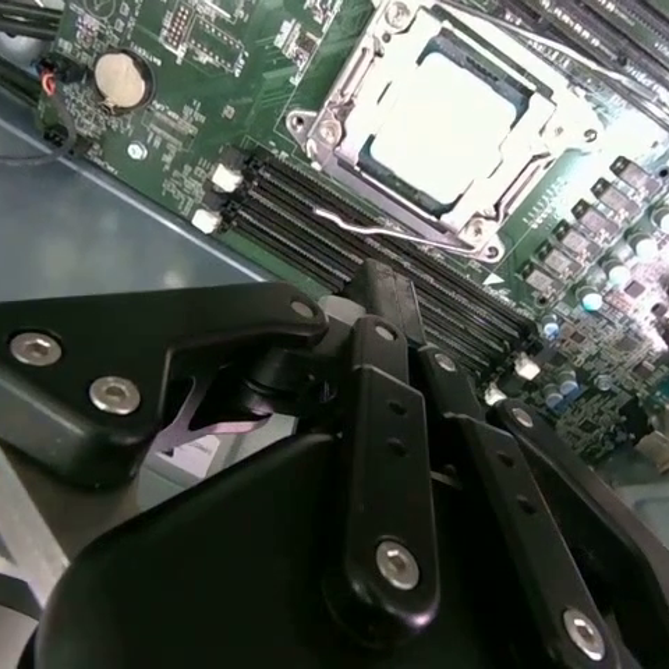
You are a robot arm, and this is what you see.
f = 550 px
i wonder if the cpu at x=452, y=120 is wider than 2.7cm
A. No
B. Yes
B
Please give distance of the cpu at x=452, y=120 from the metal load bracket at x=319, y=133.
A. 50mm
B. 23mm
A
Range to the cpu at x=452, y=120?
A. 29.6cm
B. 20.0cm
B
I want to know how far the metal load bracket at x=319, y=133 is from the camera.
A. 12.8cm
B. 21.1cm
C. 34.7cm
B
